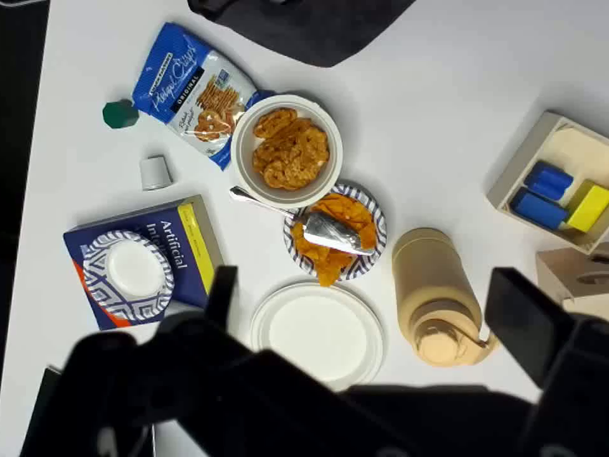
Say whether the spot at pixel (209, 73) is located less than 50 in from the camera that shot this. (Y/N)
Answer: Y
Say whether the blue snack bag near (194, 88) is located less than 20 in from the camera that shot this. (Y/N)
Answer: N
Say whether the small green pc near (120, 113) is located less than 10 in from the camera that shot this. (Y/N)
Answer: N
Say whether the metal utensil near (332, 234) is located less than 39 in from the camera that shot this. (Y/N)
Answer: Y
